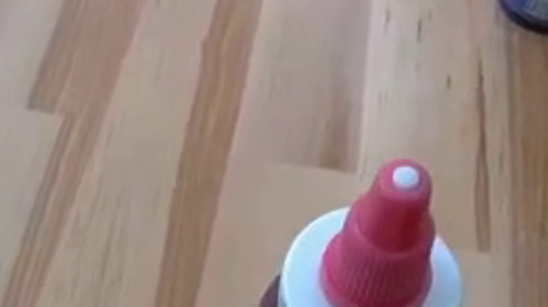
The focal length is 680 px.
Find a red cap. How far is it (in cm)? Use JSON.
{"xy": [377, 257], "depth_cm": 8.9}
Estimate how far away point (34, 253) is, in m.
0.198
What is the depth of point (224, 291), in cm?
20.0
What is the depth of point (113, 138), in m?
0.224
